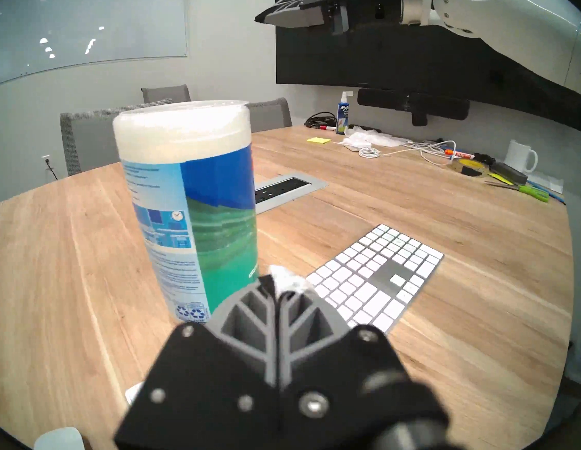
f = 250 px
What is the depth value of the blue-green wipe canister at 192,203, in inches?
Around 6.8 in.
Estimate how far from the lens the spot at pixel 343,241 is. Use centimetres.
Estimated at 40.6 cm.
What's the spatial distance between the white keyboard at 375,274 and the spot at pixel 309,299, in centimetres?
Roughly 25.4 cm.
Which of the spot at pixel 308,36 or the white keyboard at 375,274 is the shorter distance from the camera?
Looks like the white keyboard at 375,274.
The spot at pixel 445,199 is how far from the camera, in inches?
The depth is 21.9 in.
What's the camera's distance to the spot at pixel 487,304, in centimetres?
It's 29.1 cm away.
